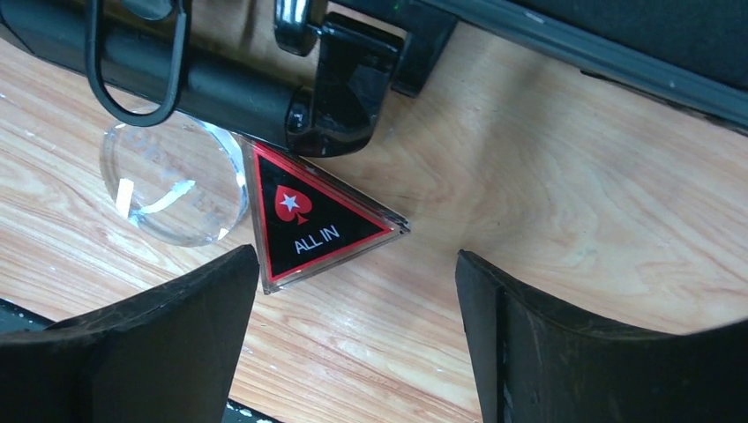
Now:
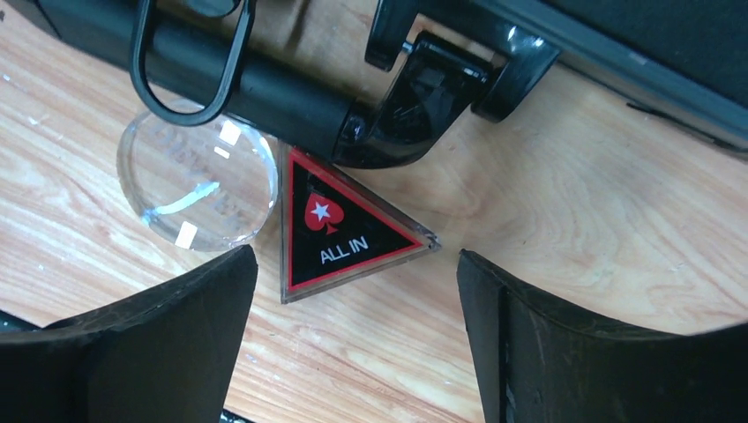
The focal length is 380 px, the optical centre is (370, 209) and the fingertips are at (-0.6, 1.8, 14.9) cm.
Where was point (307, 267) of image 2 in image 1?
[284, 257]
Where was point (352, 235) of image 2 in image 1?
[322, 224]
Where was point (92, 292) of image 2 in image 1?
[99, 290]
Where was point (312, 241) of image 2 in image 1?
[285, 232]
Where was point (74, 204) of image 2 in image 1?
[73, 209]
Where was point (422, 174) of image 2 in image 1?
[385, 159]
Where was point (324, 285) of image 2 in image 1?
[303, 274]
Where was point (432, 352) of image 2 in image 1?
[420, 340]
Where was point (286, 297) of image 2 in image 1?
[268, 287]
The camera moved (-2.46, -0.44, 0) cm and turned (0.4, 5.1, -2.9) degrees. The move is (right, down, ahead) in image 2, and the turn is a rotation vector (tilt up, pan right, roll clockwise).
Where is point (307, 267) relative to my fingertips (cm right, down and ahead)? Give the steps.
Same point in image 1: (284, 257)
Lens distortion: small
Without the rotation = (284, 257) rotated by (-0.4, -5.1, 2.9) degrees = (245, 256)
Shift in x = 245 - 307 = -62 px
Pixels from centre = 245 - 370 = -125 px
Depth = (focal length * move right - pixels from centre * move ahead) / shift = (380 * (-2.46) - (-125) * 0) / (-62) = (-934.8 - 0) / (-62) = -934.8 / (-62) = 15.1 cm
Right of the camera = (x - centre x) * depth / focal length = (307 - 370) * 15.1 / 380 = -2.5 cm
Down from the camera = (y - centre y) * depth / focal length = (267 - 209) * 15.1 / 380 = 2.3 cm
Offset = (right, down, depth) - fingertips = (-2.5, 2.3, 15.1) - (-0.6, 1.8, 14.9) = (-1.9, 0.5, 0.2) cm
Between the fingers? yes
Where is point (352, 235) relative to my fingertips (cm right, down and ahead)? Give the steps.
Same point in image 1: (322, 224)
Lens distortion: small
Without the rotation = (322, 224) rotated by (-0.4, -5.1, 2.9) degrees = (286, 224)
Shift in x = 286 - 352 = -66 px
Pixels from centre = 286 - 370 = -84 px
Depth = (focal length * move right - pixels from centre * move ahead) / shift = (380 * (-2.46) - (-84) * 0) / (-66) = (-934.8 - 0) / (-66) = -934.8 / (-66) = 14.2 cm
Right of the camera = (x - centre x) * depth / focal length = (352 - 370) * 14.2 / 380 = -0.7 cm
Down from the camera = (y - centre y) * depth / focal length = (235 - 209) * 14.2 / 380 = 1.0 cm
Offset = (right, down, depth) - fingertips = (-0.7, 1.0, 14.2) - (-0.6, 1.8, 14.9) = (-0.1, -0.8, -0.7) cm
Between the fingers? maybe
